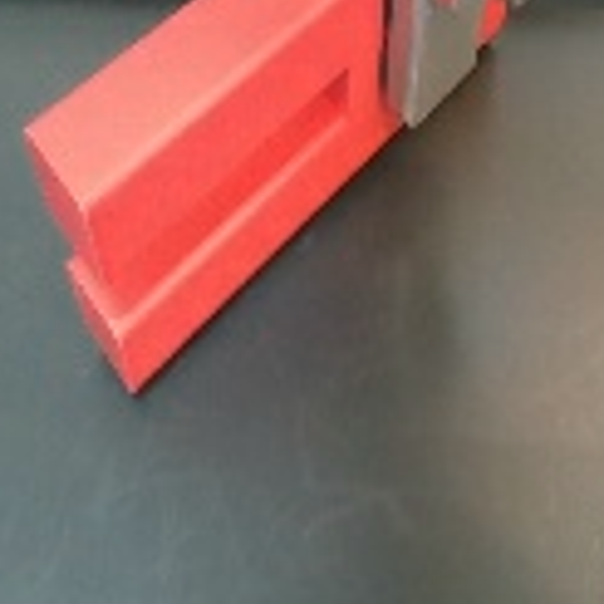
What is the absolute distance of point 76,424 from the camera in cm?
13.4

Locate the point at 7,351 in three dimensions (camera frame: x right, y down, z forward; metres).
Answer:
(-0.053, 0.006, 0.141)

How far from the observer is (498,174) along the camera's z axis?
15.3cm

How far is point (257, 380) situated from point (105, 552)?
3.2cm

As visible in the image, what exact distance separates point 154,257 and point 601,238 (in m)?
0.084

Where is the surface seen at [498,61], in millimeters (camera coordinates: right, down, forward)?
(44, -40, 167)

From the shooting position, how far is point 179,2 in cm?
18.0

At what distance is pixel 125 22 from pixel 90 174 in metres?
0.080

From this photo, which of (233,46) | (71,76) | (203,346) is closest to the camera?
(233,46)

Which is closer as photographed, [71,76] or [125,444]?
[125,444]

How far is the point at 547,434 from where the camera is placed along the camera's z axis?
5.07 inches

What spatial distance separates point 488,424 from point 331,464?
1.05 inches

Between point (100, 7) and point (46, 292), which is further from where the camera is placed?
point (100, 7)

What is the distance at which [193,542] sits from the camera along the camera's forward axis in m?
0.125

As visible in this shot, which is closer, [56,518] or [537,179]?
[56,518]

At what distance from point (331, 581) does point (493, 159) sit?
72mm

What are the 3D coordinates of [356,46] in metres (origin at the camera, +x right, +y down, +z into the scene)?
(0.010, -0.034, 0.134)

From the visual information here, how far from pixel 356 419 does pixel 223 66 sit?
1.94 inches

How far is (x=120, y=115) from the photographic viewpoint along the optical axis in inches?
4.48

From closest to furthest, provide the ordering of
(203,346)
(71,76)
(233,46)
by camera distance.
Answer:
(233,46)
(203,346)
(71,76)

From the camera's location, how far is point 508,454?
0.419ft

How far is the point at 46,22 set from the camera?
0.592 ft

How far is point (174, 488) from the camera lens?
12.8cm
